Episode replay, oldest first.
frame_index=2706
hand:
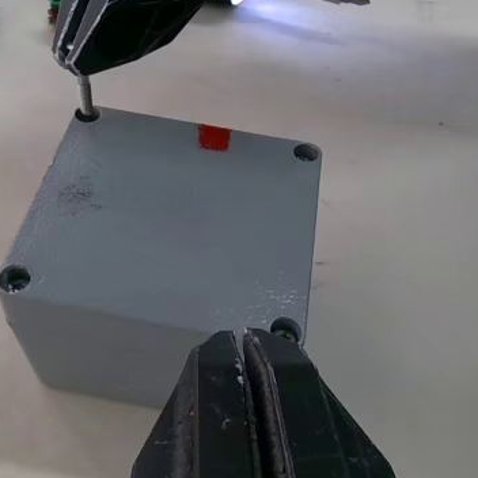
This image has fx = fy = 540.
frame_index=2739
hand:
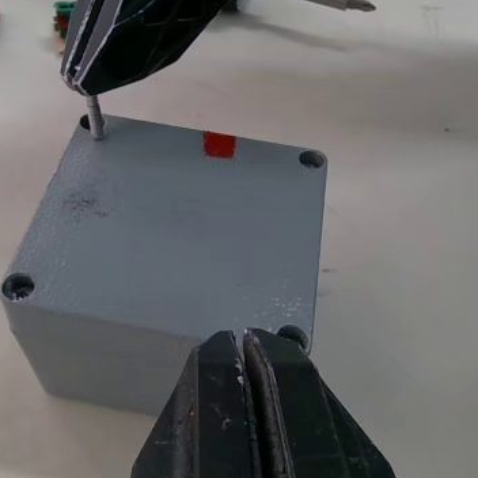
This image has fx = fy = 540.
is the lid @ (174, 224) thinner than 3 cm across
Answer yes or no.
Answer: No.
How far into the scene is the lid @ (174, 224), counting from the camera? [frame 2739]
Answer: Estimated at 14.1 cm.
